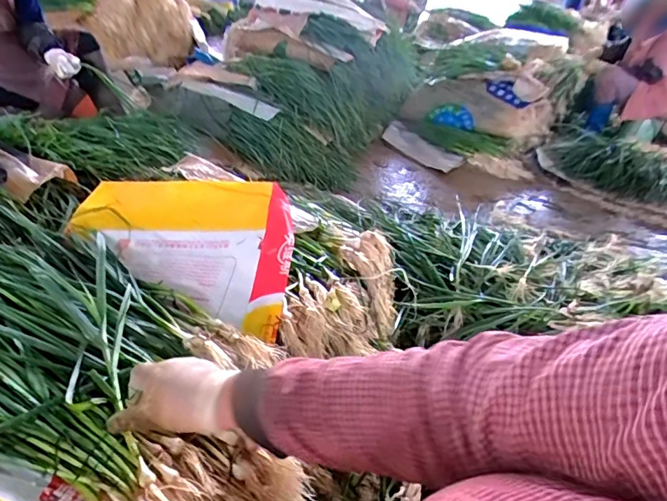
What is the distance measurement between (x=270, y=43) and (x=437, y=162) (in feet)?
2.69

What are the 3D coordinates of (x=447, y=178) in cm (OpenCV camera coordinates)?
(47.0, -29.7, 192.9)

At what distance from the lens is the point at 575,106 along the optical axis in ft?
7.05

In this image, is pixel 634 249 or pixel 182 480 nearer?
pixel 182 480

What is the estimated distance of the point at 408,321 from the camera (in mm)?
1072

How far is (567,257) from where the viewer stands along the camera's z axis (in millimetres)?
1312

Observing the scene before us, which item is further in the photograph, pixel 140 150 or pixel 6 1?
pixel 6 1

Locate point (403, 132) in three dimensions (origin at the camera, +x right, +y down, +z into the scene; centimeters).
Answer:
(31.0, -52.6, 209.5)

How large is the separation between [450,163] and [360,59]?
1.879 feet

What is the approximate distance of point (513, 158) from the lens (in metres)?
1.95

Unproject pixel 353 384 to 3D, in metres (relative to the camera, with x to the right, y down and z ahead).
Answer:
(0.017, 0.114, 0.395)

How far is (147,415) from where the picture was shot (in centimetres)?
45.5

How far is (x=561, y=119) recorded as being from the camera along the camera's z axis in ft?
6.93

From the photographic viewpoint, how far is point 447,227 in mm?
1391

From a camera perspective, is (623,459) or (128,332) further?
(128,332)

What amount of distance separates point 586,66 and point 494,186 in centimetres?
78.0

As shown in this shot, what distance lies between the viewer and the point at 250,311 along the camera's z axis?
2.350 feet

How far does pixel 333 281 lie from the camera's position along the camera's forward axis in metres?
0.81

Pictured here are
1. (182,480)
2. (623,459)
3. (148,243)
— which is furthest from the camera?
(148,243)

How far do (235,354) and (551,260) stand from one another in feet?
3.26

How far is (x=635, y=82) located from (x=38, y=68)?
2.18m

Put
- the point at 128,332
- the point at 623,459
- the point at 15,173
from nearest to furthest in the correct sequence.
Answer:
1. the point at 623,459
2. the point at 128,332
3. the point at 15,173

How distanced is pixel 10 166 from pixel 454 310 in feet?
3.43
